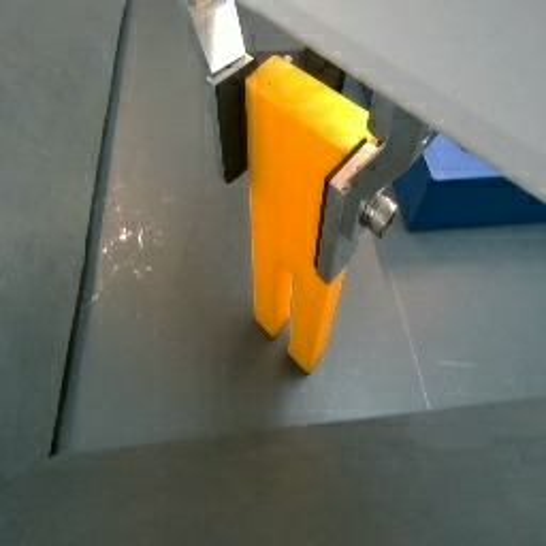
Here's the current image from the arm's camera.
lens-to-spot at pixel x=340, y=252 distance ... 131 mm
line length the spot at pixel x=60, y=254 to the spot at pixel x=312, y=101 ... 212 mm
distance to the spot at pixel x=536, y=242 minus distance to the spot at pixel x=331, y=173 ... 184 mm
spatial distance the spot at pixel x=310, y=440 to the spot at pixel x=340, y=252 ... 113 mm
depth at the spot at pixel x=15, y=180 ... 238 mm
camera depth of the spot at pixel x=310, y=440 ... 206 mm
